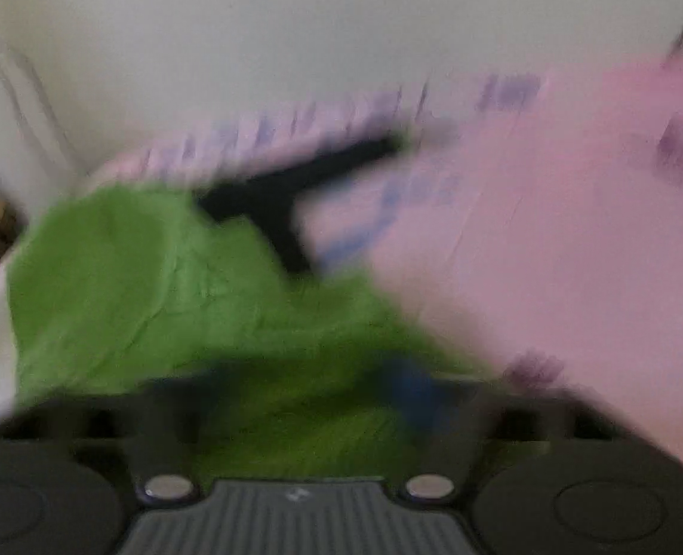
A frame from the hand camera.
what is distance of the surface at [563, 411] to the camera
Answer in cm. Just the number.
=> 8.0
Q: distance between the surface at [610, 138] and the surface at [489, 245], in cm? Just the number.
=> 14.0
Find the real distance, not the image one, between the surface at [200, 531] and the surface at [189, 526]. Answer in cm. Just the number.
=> 0.2
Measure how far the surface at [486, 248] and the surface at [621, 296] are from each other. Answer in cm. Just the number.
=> 7.8
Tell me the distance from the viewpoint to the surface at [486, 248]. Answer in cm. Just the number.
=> 23.1
